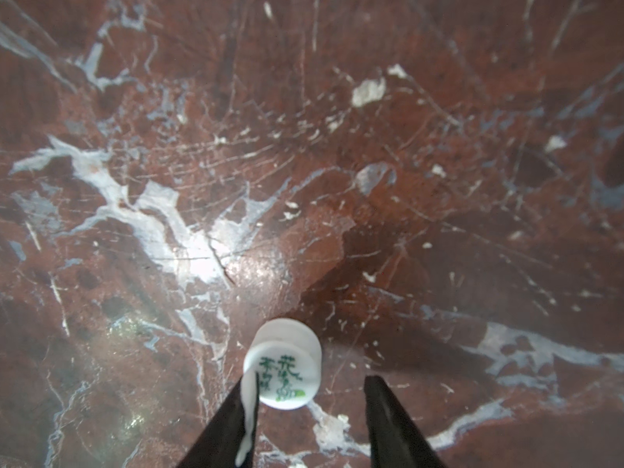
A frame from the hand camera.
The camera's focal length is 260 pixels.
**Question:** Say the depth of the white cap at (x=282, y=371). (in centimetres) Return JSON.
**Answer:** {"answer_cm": 9}

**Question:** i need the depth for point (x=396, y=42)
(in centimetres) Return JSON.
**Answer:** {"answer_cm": 7}

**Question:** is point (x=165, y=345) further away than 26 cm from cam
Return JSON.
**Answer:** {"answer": false}

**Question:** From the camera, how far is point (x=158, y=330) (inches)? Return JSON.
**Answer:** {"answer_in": 4}

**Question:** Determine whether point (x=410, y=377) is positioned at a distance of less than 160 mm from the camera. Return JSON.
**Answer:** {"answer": true}

